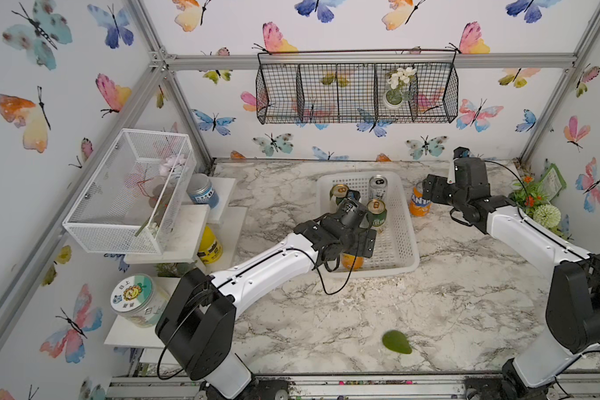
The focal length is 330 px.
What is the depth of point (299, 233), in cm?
59.8
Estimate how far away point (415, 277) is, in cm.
94.4
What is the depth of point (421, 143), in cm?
119.9
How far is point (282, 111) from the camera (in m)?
1.011
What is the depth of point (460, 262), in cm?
97.5
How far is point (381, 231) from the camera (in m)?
1.008
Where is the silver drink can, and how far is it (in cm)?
(378, 183), 97.5 cm
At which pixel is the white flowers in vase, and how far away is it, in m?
(399, 80), 0.905 m
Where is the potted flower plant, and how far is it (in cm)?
(525, 194), 92.6 cm
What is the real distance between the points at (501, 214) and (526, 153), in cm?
72.3
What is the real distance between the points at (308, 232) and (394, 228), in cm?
48.6
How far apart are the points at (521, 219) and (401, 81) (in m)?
0.497
